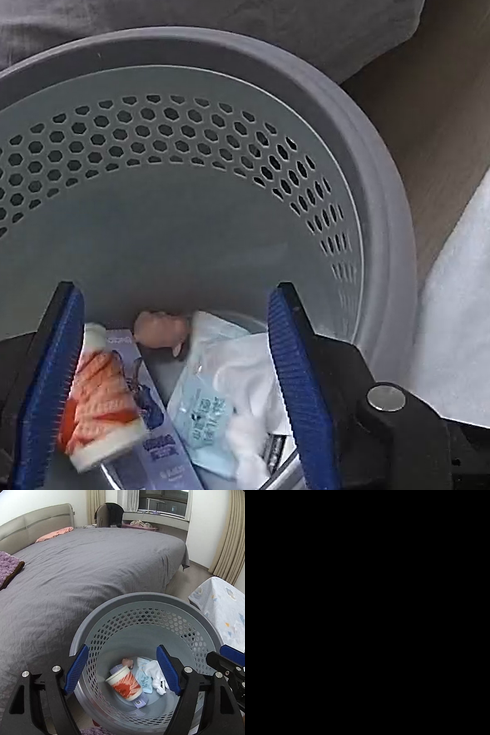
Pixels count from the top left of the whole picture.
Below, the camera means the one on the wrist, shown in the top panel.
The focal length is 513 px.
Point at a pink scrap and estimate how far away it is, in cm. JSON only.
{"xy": [165, 331], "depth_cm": 39.6}
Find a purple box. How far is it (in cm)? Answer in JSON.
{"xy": [165, 473], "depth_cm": 31.3}
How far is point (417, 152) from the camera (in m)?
0.708
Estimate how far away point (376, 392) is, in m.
0.077
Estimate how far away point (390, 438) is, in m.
0.067
